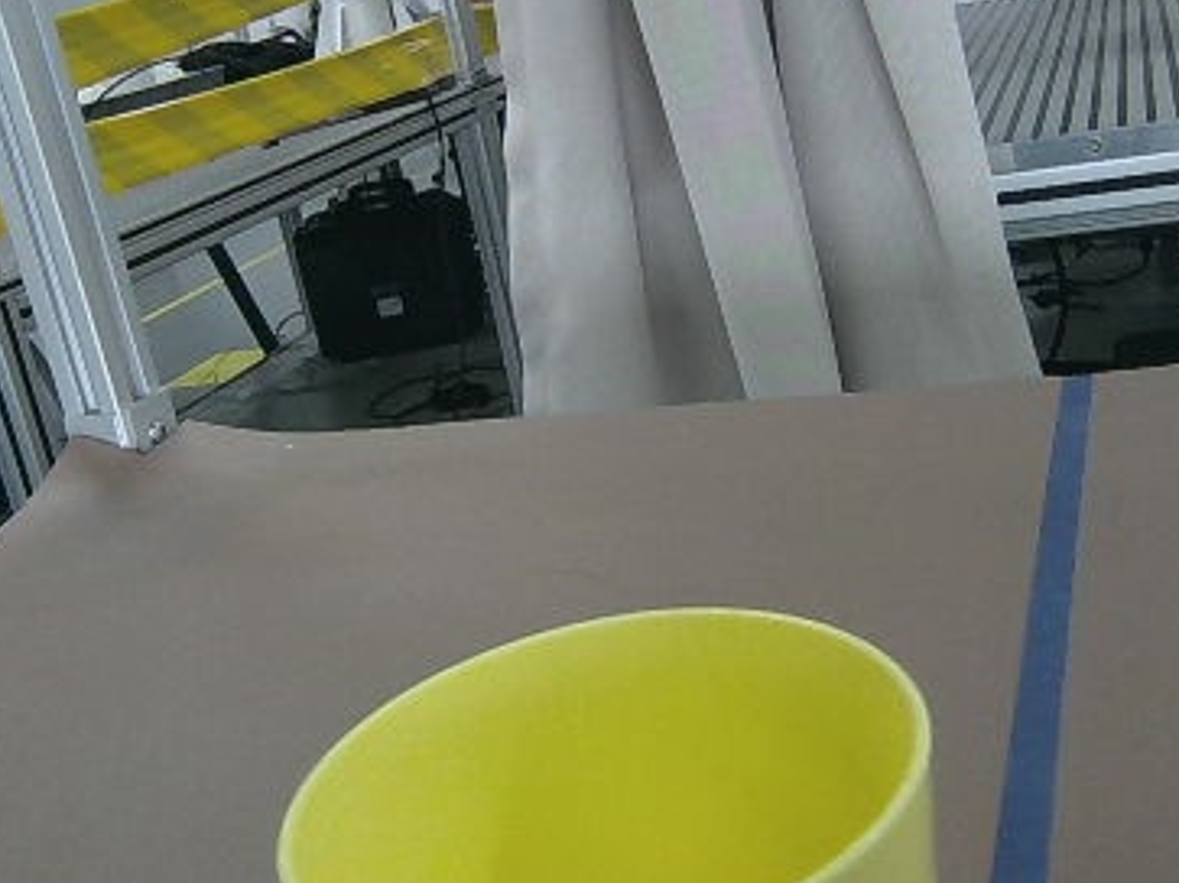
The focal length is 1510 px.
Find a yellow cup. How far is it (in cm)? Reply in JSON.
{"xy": [615, 861], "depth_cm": 21.9}
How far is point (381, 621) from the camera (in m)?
0.45
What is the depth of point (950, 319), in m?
1.08
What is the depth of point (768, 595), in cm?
41.5
